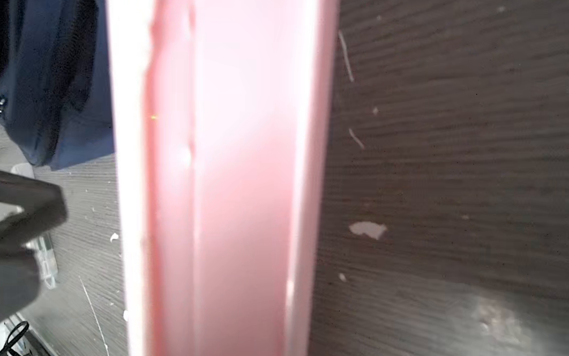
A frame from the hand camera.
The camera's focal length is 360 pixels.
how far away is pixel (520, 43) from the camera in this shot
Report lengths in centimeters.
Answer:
around 9.8 centimeters
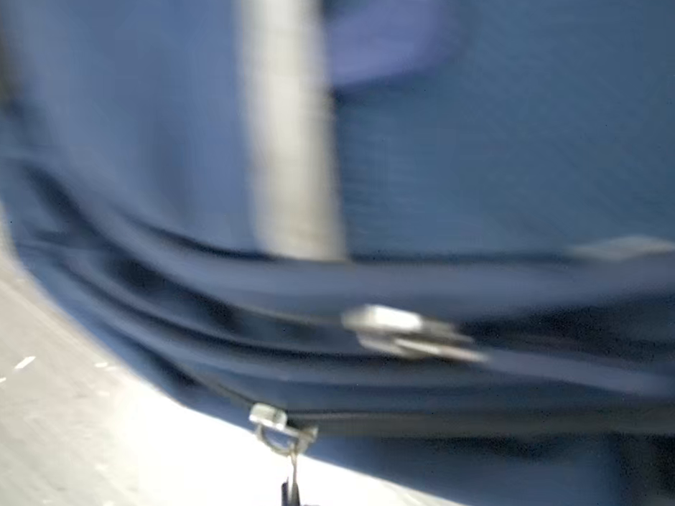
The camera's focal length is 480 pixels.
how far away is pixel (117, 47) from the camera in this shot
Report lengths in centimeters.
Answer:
around 8.1 centimeters
